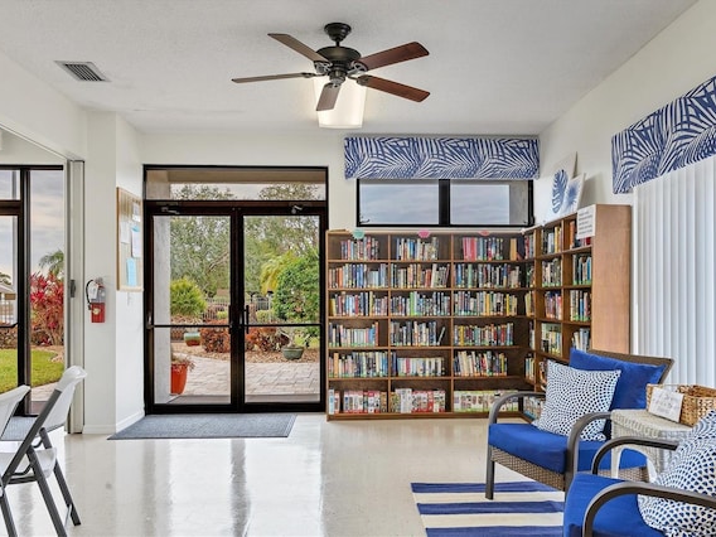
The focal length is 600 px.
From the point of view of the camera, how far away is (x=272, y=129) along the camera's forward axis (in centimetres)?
601

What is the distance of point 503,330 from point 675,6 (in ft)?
11.3

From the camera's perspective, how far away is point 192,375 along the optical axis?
248 inches

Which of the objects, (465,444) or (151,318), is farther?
(151,318)

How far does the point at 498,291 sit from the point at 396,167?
1668 millimetres

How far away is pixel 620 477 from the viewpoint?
3.09 metres

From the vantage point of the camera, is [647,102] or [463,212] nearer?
[647,102]

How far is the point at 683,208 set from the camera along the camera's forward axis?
11.6 ft

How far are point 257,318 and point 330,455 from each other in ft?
6.86

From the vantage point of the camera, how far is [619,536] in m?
2.06

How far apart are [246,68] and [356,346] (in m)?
2.87

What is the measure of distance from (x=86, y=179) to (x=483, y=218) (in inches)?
154

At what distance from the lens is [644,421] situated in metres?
2.75

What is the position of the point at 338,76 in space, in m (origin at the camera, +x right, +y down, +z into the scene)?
(-0.12, -1.19, 3.70)

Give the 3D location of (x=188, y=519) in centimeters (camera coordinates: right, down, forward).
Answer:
(-95, 142, 337)

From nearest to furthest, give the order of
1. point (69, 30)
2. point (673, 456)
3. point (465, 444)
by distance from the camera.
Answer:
point (673, 456), point (69, 30), point (465, 444)

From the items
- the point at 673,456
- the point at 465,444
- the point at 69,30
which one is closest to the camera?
the point at 673,456

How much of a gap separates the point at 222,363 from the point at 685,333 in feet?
14.4

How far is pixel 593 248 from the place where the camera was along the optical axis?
13.9 feet

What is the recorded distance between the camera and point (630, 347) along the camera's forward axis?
13.9ft

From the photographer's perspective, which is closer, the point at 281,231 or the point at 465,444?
the point at 465,444

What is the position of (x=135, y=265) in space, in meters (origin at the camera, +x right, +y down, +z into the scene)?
(-2.18, -0.03, 5.88)

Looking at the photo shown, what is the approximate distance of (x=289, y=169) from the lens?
247 inches
